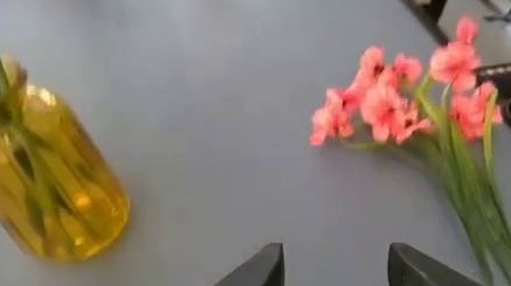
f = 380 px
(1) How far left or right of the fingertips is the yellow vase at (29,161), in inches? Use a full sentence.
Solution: Measured sideways from the fingers, the position of the yellow vase at (29,161) is 5.4 inches to the left.
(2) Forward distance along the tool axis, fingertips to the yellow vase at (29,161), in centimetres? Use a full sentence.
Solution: Projected onto the approach axis, the distance from the fingertips to the yellow vase at (29,161) comes to 7.2 centimetres.
